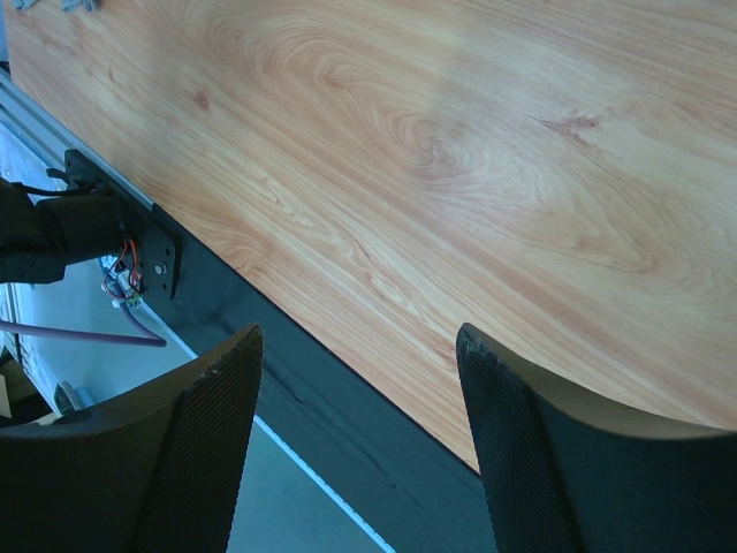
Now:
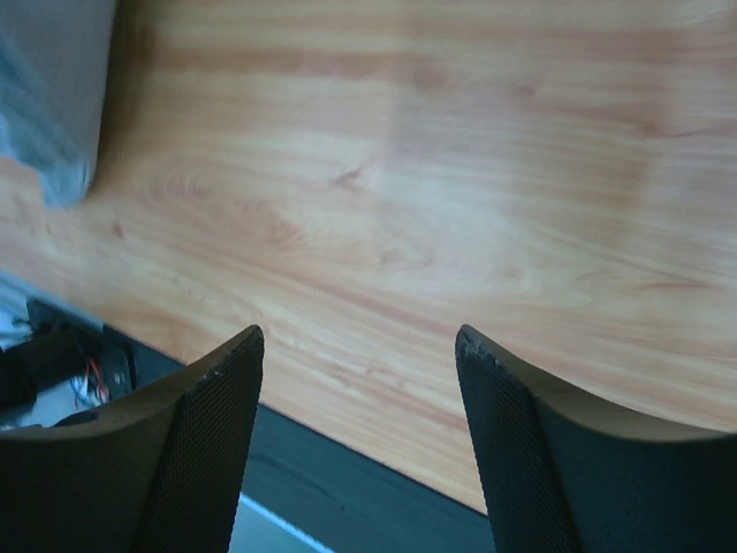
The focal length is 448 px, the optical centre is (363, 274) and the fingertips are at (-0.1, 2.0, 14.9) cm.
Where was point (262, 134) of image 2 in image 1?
[463, 28]
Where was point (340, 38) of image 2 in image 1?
out of view
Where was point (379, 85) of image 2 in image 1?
[699, 5]
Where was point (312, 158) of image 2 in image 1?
[531, 83]
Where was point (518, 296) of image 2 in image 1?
out of view
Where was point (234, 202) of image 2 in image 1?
[382, 109]
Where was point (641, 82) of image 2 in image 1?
out of view
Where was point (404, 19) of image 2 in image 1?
out of view
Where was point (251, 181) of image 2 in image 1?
[419, 89]
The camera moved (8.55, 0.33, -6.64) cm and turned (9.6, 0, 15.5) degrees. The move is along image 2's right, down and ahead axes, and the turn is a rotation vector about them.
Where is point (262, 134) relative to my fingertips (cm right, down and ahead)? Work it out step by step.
Same point in image 1: (463, 28)
Lens distortion: small
Corrected for the turn = (463, 28) rotated by (-9.6, 0, -15.5) degrees = (401, 102)
Parallax in x = 401 - 262 = 139 px
Pixels from centre = 401 - 363 = 38 px
Depth = (focal length * move right - pixels from centre * move ahead) / parallax = (448 * 8.55 - 38 * (-6.64)) / 139 = (3830.4 - (-252.32)) / 139 = 4082.72 / 139 = 29.4 cm
Right of the camera = (x - centre x) * depth / focal length = (262 - 363) * 29.4 / 448 = -6.6 cm
Down from the camera = (y - centre y) * depth / focal length = (134 - 274) * 29.4 / 448 = -9.2 cm
Offset = (right, down, depth) - fingertips = (-6.6, -9.2, 29.4) - (-0.1, 2.0, 14.9) = (-6.5, -11.2, 14.5) cm
Between the fingers? no
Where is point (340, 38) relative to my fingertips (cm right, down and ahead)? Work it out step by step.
Same point in image 1: out of view, so can't triangulate
Estimated depth ≈ 24.4 cm
Right of the camera ≈ -1.3 cm
Down from the camera ≈ -13.0 cm
Offset = (right, down, depth) - fingertips = (-1.3, -13.0, 24.4) - (-0.1, 2.0, 14.9) = (-1.2, -15.0, 9.5) cm
Between the fingers? no
